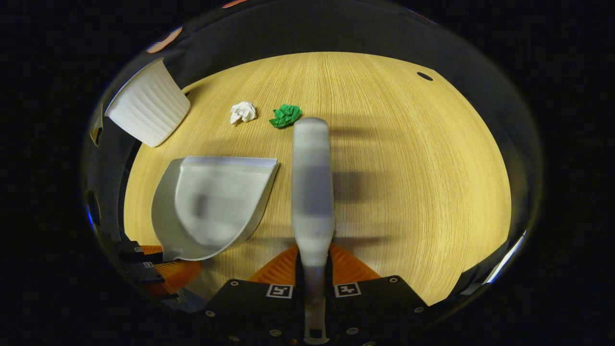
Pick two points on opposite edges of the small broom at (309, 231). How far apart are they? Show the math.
Physical size ≈ 3.1 cm
Edge pixels: (292, 231), (334, 231)
Size in the image = 334 − 292 = 42 px
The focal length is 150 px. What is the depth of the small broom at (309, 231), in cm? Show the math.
Depth = focal length × physical size / size in the image = 150 × 3.1 / 42 = 11.1 cm
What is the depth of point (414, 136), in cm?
18.3
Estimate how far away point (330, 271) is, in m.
0.09
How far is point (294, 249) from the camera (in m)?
0.13
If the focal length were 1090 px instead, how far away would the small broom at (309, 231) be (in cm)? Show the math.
Depth = focal length × physical size / size in the image = 1090 × 3.1 / 42 = 80.5 cm
